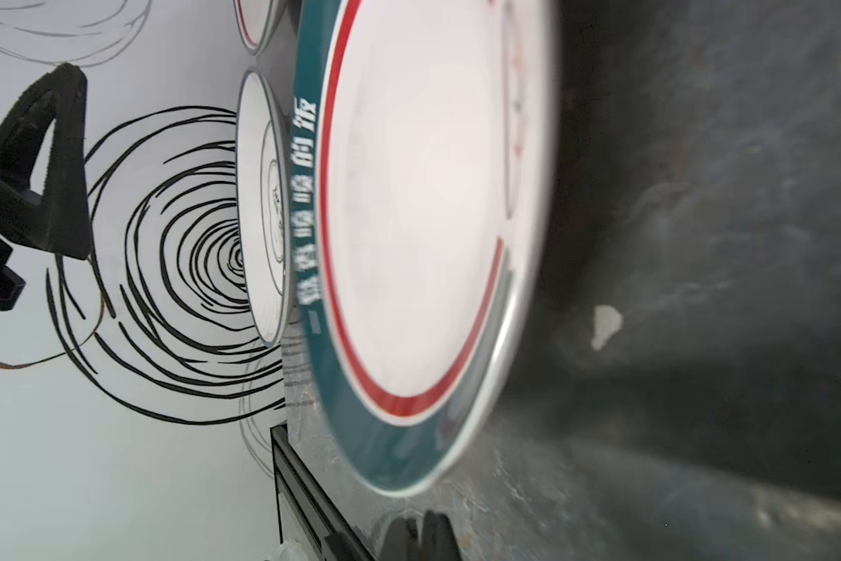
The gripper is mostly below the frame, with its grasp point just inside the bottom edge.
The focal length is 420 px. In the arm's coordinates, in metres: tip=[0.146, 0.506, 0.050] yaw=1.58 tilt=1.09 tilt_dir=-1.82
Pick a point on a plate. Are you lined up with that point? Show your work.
Plate: pixel (424, 87)
Going straight down, the gripper lands at: (551, 482)
Offset right in the image ≈ -0.053 m
Offset up in the image ≈ 0.100 m
Image right, in the arm's axes = (cos(yaw), sin(yaw)) = (cos(1.58), sin(1.58)) = (-0.009, 1.000)
Image up, in the arm's axes = (-sin(yaw), cos(yaw)) = (-1.000, -0.009)
Move = offset right × image right + offset up × image up = -0.053 × (-0.009, 1.000) + 0.100 × (-1.000, -0.009) = (-0.100, -0.054) m
Goal = tip + move = (0.146, 0.506) + (-0.100, -0.054) = (0.046, 0.452) m
Length of the move = √((-0.100)² + (-0.054)²) = 0.114 m
Lined up (within 0.02 m)? 0.114 ≥ 0.02, so no
